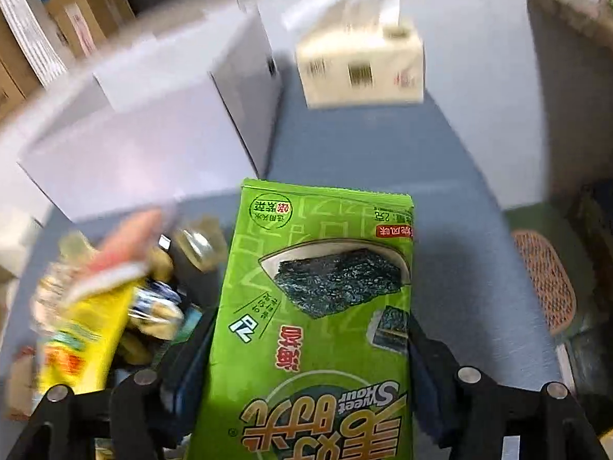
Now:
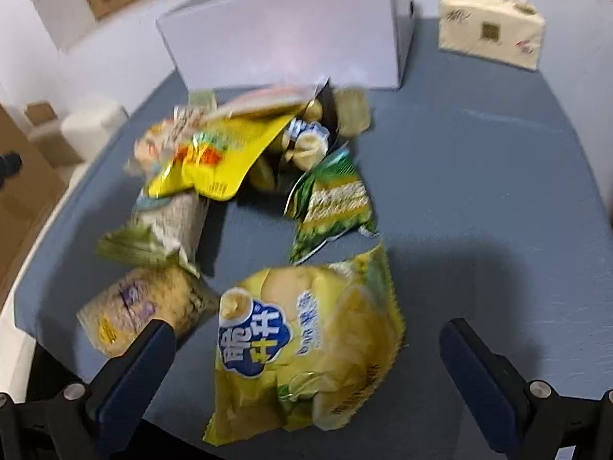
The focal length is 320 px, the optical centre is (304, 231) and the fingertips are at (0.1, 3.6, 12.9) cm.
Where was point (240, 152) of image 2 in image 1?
[96, 346]
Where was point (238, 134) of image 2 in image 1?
[91, 324]
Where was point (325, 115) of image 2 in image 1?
[176, 261]
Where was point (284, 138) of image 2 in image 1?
[133, 316]
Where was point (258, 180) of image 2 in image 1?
[129, 357]
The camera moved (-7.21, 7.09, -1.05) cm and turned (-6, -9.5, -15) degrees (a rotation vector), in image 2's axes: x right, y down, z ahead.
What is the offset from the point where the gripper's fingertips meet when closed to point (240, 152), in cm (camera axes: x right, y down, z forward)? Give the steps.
In image 1: (96, 346)
Lens distortion: too large to triangulate
Depth by eye ≈ 18.9 cm
Right of the camera ≈ -3.9 cm
Down from the camera ≈ -4.8 cm
From the fingertips = (right, down, depth) - fingertips = (-3.9, -4.8, 18.9) - (0.1, 3.6, 12.9) = (-4.0, -8.4, 6.0) cm
Between the fingers? no
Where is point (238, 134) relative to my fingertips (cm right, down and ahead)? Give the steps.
In image 1: (91, 324)
Lens distortion: too large to triangulate
Depth by eye ≈ 20.8 cm
Right of the camera ≈ -4.5 cm
Down from the camera ≈ -6.6 cm
From the fingertips = (right, down, depth) - fingertips = (-4.5, -6.6, 20.8) - (0.1, 3.6, 12.9) = (-4.6, -10.2, 7.9) cm
Between the fingers? no
